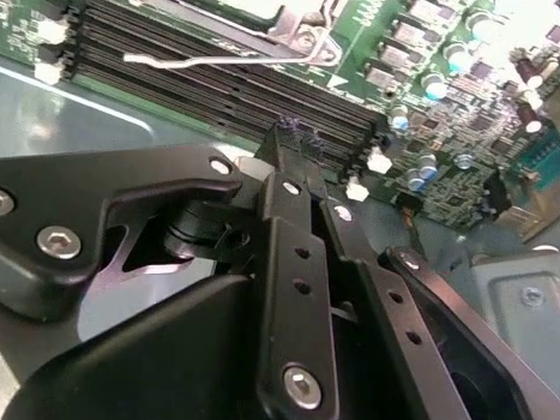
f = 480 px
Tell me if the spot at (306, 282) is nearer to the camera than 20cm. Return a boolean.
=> true
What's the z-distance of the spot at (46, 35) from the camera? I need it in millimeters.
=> about 177mm
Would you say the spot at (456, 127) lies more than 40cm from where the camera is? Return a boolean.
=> false
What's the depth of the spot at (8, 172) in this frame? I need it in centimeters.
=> about 7.6cm
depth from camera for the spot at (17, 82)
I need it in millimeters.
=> about 203mm
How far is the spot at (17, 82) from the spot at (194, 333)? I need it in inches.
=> about 7.2in
